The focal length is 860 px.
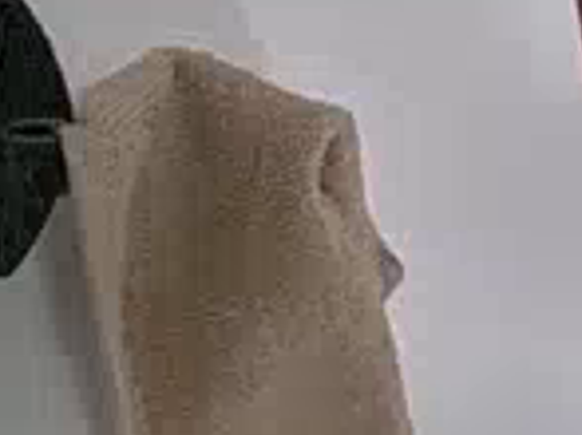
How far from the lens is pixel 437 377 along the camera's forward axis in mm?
461

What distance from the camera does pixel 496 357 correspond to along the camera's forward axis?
0.503 m

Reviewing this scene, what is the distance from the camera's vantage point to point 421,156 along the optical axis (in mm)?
426

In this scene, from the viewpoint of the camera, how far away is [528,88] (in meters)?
0.492

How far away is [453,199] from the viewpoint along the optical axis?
0.450 meters

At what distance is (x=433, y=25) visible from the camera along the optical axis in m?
0.419

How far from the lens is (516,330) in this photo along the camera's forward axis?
1.685 feet

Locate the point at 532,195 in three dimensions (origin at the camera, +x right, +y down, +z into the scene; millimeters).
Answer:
(147, -14, 511)

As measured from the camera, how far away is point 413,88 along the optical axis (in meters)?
0.415

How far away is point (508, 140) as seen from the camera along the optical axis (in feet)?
1.588

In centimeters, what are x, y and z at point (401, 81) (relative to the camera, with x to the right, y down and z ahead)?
(5.4, -6.6, 40.8)
